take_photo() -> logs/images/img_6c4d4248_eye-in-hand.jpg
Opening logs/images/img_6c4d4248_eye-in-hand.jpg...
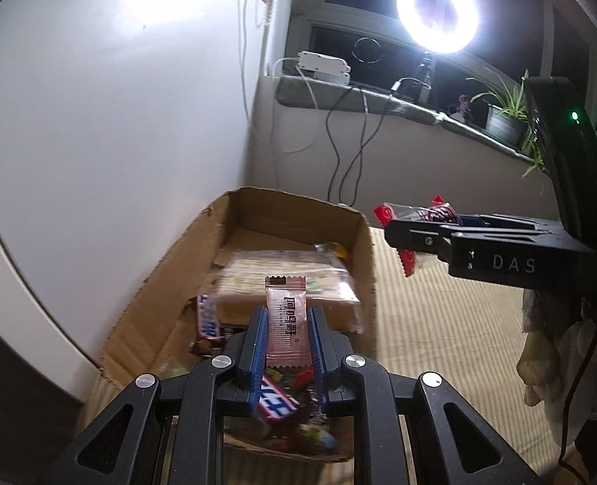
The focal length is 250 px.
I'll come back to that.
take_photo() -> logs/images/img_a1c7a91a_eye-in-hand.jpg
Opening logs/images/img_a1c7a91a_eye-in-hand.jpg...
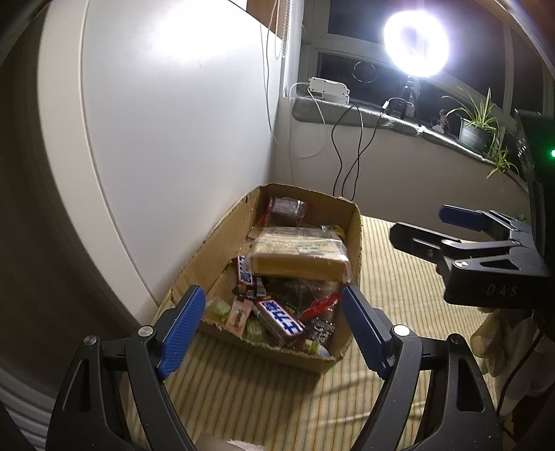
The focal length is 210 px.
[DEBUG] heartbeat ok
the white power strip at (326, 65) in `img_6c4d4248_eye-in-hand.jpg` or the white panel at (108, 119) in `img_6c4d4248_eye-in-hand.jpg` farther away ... The white power strip.
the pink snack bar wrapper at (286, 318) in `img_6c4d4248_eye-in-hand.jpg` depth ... 0.122 m.
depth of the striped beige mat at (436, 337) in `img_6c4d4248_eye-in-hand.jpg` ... 0.242 m.
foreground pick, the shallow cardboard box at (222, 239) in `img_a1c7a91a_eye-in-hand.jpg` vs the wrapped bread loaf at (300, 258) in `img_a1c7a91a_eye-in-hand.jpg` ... The wrapped bread loaf.
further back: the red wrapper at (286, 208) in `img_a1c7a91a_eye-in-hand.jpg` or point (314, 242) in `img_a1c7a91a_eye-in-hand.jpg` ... The red wrapper at (286, 208) in `img_a1c7a91a_eye-in-hand.jpg`.
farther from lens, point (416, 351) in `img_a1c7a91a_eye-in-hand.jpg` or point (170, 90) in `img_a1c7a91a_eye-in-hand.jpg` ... Point (170, 90) in `img_a1c7a91a_eye-in-hand.jpg`.
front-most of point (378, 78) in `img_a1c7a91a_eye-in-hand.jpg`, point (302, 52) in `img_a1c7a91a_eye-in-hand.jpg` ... Point (302, 52) in `img_a1c7a91a_eye-in-hand.jpg`.
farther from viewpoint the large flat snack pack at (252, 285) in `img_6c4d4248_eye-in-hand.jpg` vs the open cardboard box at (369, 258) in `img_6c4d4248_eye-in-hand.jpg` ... The open cardboard box.
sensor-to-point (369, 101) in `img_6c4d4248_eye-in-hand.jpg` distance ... 0.542 m.
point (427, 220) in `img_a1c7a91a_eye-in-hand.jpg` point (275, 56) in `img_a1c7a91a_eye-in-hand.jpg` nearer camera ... Point (275, 56) in `img_a1c7a91a_eye-in-hand.jpg`.
